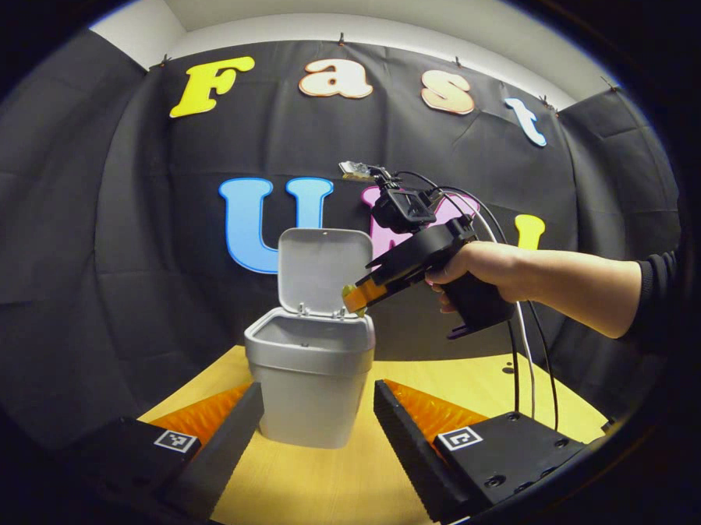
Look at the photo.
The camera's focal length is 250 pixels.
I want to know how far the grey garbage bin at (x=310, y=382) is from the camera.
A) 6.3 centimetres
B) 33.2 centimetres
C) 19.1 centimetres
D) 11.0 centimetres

B

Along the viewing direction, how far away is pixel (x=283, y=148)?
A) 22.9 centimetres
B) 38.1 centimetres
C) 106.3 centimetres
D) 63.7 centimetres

D

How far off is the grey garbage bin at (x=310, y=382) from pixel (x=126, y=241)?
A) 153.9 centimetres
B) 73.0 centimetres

B

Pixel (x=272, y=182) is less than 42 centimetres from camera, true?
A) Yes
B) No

B

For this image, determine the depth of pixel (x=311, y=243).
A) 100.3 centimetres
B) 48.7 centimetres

B

